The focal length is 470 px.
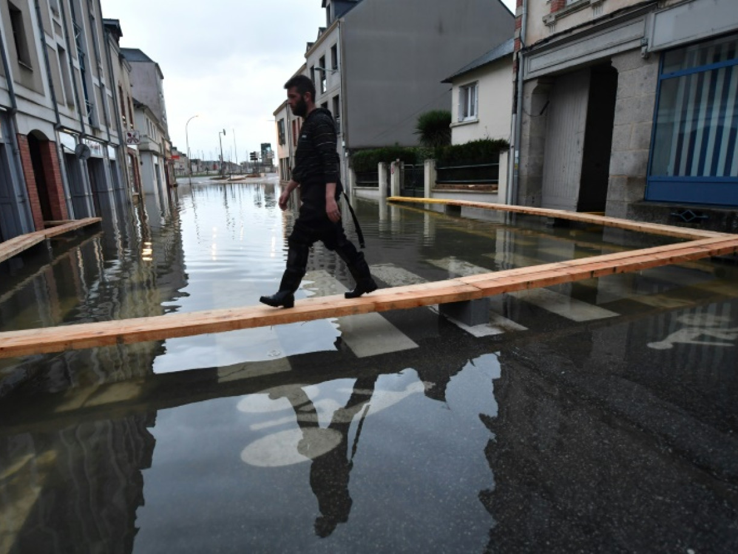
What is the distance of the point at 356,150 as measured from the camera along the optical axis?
99.1ft

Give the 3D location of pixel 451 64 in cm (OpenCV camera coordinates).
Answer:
(516, -1327, 2971)

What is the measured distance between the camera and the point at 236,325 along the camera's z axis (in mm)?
3475

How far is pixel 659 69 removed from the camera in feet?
30.4

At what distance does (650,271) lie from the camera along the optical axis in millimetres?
6394

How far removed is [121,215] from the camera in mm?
17304

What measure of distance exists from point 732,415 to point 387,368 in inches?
82.0

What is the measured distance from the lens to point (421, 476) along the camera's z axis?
2.27 meters

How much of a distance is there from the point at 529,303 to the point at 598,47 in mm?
8241

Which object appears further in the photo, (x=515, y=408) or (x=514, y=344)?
(x=514, y=344)

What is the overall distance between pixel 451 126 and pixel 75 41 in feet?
48.6

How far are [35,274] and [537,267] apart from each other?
7.34 m

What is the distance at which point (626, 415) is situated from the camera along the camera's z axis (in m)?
2.81

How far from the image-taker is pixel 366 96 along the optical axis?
29.2 meters

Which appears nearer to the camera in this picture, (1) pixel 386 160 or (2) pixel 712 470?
(2) pixel 712 470

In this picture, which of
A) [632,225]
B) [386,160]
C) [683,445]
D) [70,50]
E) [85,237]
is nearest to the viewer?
[683,445]

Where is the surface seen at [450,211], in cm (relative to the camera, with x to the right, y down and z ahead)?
(263, -213, 1540)

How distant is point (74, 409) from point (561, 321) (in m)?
4.01

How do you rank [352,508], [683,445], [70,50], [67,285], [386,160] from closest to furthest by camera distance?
[352,508], [683,445], [67,285], [70,50], [386,160]

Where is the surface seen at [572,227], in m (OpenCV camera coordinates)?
(4.59, -1.12, 10.86)

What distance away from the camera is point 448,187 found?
17.3m

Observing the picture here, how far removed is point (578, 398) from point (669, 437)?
53cm

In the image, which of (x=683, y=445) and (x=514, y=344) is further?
(x=514, y=344)
